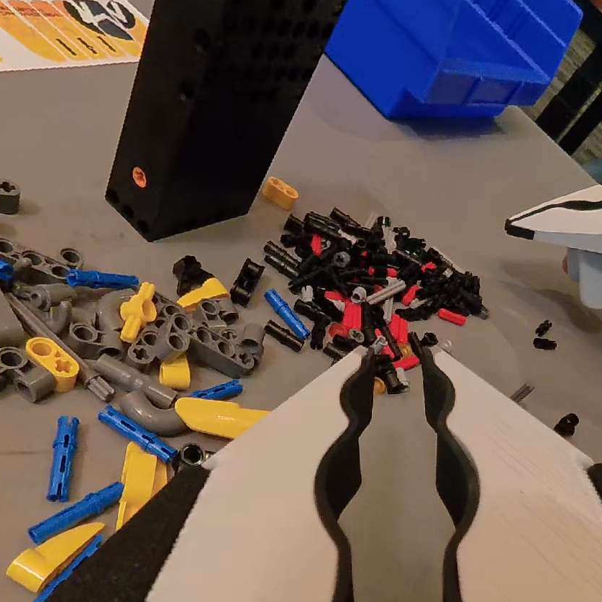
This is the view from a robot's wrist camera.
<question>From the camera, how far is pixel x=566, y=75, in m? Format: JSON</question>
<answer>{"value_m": 4.085}</answer>
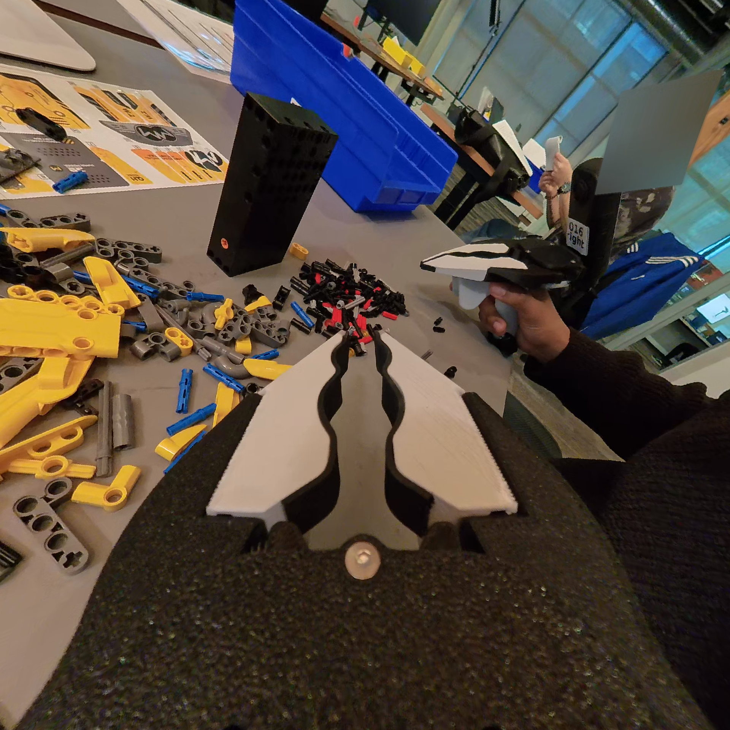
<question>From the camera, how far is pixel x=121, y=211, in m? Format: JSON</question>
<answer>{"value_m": 0.201}</answer>
